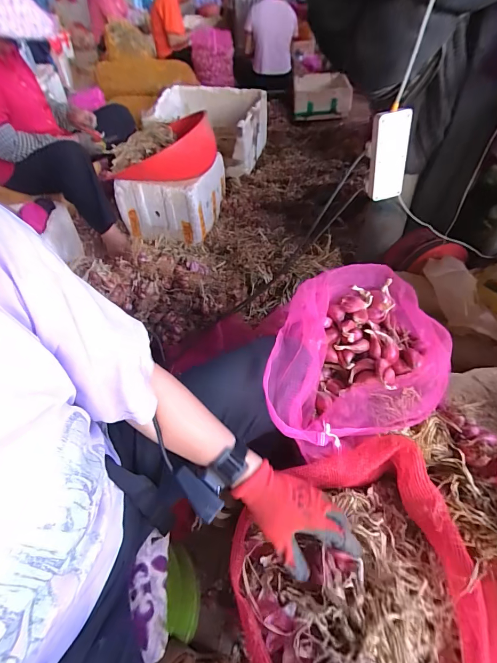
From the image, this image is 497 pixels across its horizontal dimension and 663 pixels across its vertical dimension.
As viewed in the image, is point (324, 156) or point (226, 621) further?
point (324, 156)

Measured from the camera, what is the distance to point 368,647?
370 mm

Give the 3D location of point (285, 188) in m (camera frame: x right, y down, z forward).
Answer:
(0.215, -0.826, 1.918)

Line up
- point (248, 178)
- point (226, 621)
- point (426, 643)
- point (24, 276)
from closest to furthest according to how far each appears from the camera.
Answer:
point (24, 276), point (426, 643), point (226, 621), point (248, 178)

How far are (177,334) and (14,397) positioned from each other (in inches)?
33.70

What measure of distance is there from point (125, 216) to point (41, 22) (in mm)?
702

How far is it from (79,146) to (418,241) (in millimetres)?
1325

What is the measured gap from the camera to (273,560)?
460mm

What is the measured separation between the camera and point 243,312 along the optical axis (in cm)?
122.4

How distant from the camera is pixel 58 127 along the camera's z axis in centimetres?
143.5

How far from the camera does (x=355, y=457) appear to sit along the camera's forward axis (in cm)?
50.1

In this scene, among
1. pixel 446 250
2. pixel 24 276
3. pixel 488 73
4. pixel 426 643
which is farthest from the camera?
pixel 446 250

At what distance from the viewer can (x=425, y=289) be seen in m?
1.106

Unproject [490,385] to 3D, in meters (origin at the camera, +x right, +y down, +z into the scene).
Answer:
(0.491, 0.110, 0.671)

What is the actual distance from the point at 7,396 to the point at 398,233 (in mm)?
1263

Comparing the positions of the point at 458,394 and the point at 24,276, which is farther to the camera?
the point at 458,394

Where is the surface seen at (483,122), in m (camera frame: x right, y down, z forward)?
(0.734, -0.651, 1.032)

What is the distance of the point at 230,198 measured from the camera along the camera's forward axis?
183.9 centimetres

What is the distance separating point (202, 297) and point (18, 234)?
0.856m

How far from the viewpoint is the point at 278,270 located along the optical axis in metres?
1.268

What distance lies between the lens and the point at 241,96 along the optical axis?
181.3 cm

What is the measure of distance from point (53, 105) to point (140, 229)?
625 millimetres

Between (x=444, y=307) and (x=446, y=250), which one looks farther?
(x=446, y=250)
